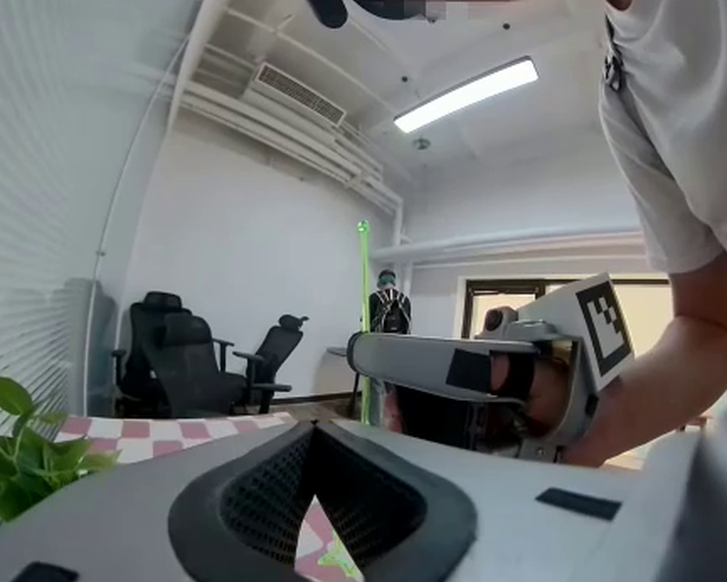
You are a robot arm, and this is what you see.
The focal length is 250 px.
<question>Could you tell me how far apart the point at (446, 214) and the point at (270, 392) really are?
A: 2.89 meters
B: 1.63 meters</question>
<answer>A</answer>
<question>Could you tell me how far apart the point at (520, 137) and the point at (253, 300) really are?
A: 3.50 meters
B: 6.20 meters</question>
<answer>A</answer>
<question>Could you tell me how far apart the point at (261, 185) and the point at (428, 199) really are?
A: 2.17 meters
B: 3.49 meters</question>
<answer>A</answer>
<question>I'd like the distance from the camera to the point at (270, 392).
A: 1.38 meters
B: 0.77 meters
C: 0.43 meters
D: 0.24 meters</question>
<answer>A</answer>
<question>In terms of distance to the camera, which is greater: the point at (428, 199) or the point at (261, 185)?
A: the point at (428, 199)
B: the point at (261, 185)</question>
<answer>A</answer>
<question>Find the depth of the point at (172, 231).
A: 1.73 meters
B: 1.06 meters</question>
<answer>A</answer>
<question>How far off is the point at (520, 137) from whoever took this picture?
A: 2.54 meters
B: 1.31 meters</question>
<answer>A</answer>
